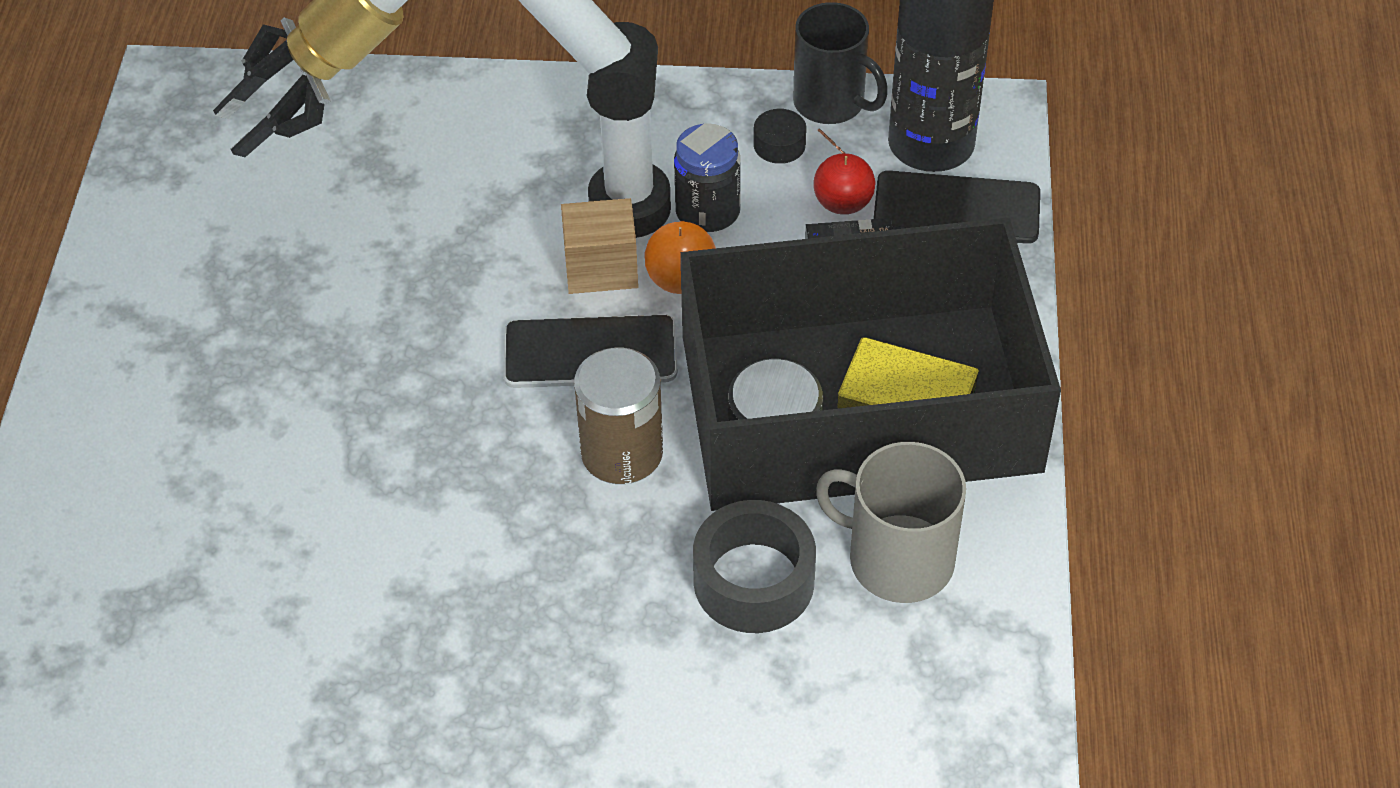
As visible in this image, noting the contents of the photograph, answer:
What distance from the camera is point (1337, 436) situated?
8.838ft

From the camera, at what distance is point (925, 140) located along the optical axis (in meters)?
2.092

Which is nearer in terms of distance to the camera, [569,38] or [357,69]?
[569,38]

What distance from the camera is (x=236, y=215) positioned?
2098 mm

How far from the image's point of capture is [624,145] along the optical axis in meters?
1.992

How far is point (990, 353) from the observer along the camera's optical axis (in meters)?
1.977

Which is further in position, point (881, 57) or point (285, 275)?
point (881, 57)

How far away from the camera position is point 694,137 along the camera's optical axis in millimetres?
2025

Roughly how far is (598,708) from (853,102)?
72.3 cm

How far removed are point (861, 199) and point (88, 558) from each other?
2.595ft

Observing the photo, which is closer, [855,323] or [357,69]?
[855,323]

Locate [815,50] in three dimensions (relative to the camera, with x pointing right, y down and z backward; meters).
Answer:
(0.114, -0.338, -2.093)

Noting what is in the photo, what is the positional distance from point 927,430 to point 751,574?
7.70 inches

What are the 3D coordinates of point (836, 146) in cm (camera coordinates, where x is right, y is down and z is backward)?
(13.7, -24.9, -214.4)

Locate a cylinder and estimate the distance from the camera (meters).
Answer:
[779, 136], 2.120 meters

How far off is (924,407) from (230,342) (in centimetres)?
66.5

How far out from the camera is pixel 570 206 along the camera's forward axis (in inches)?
79.07

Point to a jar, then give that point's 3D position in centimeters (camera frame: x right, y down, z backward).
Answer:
(707, 177), at (0.7, -20.5, -201.5)

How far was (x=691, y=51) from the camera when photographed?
3.138 metres
